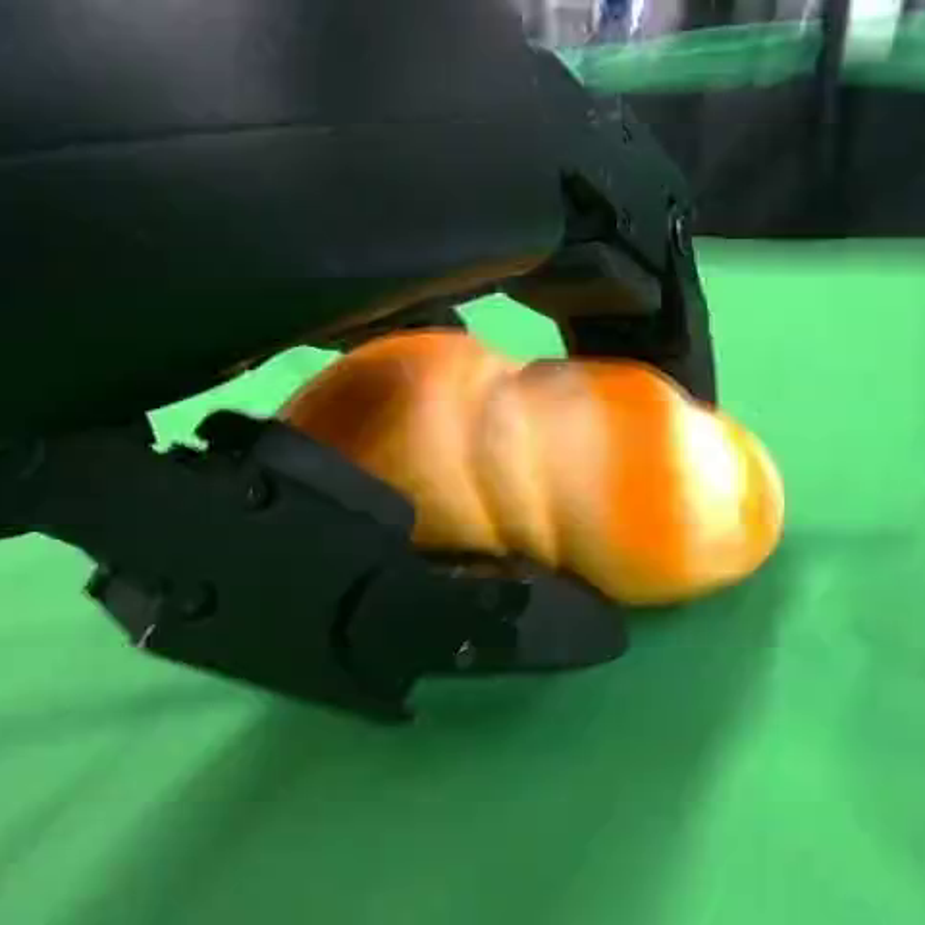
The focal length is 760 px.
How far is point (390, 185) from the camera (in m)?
0.072
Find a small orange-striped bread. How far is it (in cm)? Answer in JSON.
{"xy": [582, 467], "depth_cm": 13.1}
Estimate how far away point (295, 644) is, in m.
0.088
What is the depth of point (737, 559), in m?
0.145
